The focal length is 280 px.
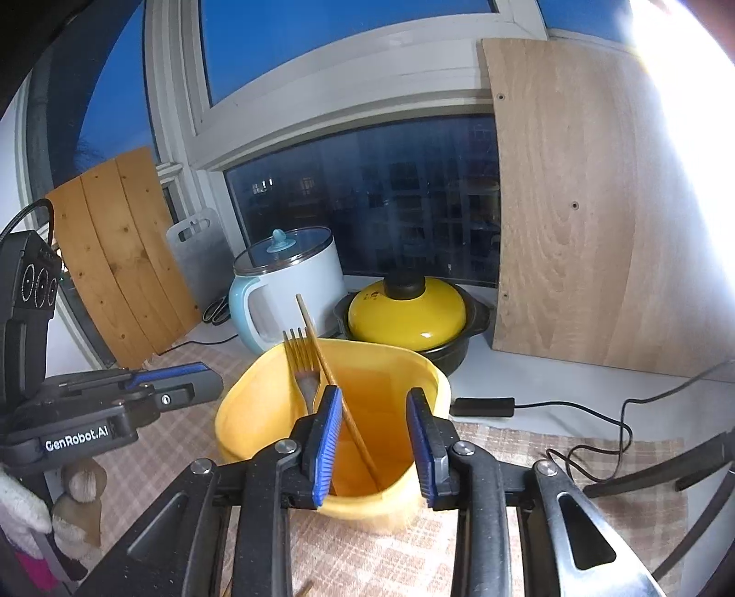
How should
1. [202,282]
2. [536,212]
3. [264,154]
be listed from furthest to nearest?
[202,282] > [264,154] > [536,212]

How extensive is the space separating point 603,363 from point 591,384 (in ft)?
0.14

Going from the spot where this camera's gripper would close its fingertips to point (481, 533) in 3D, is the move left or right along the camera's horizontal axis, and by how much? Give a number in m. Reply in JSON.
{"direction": "right", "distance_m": 0.023}

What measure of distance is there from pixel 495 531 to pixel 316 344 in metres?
0.18

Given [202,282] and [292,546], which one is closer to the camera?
[292,546]

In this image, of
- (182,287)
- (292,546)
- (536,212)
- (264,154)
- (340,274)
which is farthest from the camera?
(182,287)

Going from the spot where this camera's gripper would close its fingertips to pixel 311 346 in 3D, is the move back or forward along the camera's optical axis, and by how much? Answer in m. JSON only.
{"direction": "forward", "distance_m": 0.088}

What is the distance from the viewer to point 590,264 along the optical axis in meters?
0.25

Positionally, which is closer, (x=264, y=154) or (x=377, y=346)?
(x=377, y=346)

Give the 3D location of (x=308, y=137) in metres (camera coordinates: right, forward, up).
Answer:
(-0.109, 0.417, 0.320)

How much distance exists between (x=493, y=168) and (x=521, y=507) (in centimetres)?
41.8

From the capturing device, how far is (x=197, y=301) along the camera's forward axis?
587 millimetres

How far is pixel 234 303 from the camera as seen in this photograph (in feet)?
1.18

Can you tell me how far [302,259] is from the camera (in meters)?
0.37

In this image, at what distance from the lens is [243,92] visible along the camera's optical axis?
0.36 m

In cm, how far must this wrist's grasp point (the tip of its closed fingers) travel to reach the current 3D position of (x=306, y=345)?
10.4

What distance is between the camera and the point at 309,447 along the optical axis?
80 millimetres

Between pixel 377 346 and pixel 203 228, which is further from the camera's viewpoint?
pixel 203 228

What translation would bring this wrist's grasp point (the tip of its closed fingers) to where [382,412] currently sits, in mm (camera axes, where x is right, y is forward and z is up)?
(9, 96, -40)

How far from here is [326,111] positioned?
33.2 cm

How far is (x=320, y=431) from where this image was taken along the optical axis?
0.09 m

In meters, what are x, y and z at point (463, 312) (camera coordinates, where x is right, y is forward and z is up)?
(0.110, 0.324, 0.007)

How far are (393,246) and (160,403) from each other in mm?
458

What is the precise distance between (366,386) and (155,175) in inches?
24.71

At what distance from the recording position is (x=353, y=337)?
1.095 ft

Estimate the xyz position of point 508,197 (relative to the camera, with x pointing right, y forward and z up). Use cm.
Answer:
(15.6, 27.1, 13.7)

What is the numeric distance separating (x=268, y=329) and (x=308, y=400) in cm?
21.6
